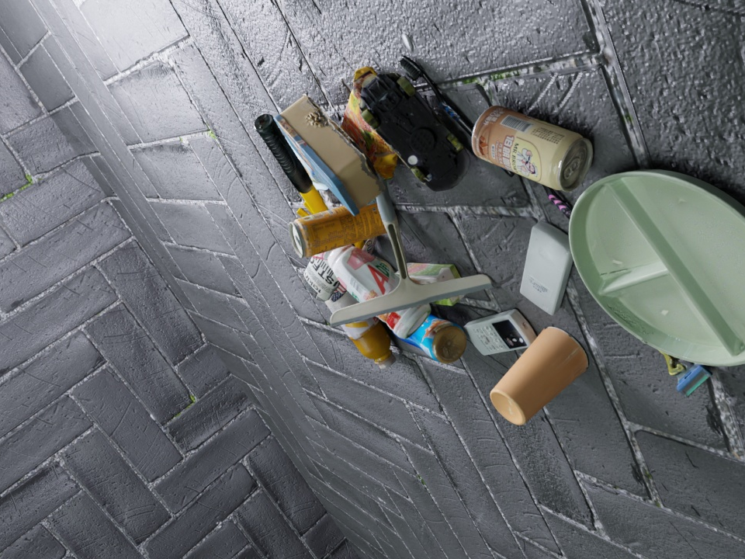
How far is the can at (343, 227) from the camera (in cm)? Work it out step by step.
Endpoints: (292, 241), (380, 215)
Physical span ≈ 13.6 cm
Span in the image = √((380 − 292)² + (241 − 215)²) = 92 px
Focal length ≈ 710 px
Depth = focal length × physical span / span in the image = 710 × 13.6 / 92 = 105.0 cm
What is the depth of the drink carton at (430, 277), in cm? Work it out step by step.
Endpoints: (408, 275), (460, 275)
Physical span ≈ 7.8 cm
Span in the image = 460 − 408 = 52 px
Depth = focal length × physical span / span in the image = 710 × 7.8 / 52 = 106.5 cm
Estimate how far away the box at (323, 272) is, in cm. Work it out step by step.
Endpoints: (303, 273), (373, 251)
Physical span ≈ 12.3 cm
Span in the image = √((373 − 303)² + (273 − 251)²) = 73 px
Depth = focal length × physical span / span in the image = 710 × 12.3 / 73 = 119.6 cm
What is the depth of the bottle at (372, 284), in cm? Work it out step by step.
Endpoints: (336, 248), (419, 326)
Physical span ≈ 17.3 cm
Span in the image = √((419 − 336)² + (326 − 248)²) = 114 px
Depth = focal length × physical span / span in the image = 710 × 17.3 / 114 = 107.7 cm
